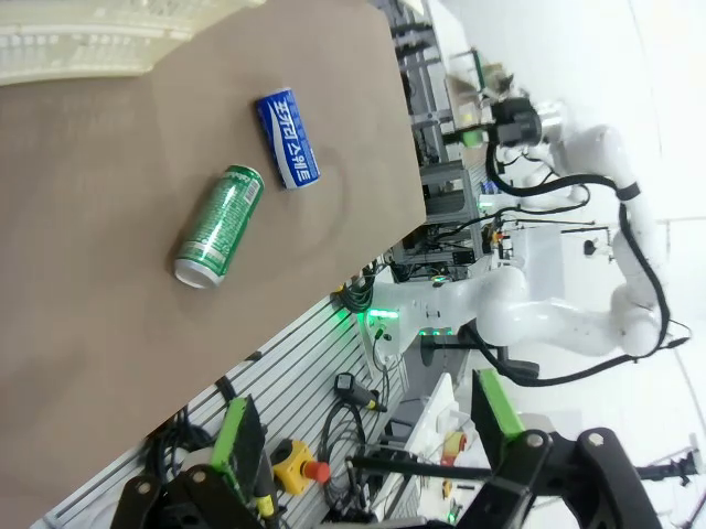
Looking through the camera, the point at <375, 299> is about 101 centimetres away.
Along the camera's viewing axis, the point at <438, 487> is 116 centimetres out.
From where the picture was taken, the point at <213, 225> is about 38 centimetres away.
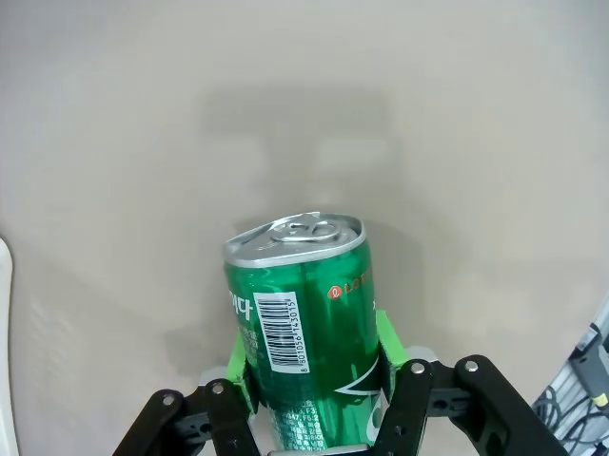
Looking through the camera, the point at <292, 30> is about 13 centimetres away.
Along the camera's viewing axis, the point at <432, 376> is 10 centimetres out.
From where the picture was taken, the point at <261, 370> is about 11 centimetres away.
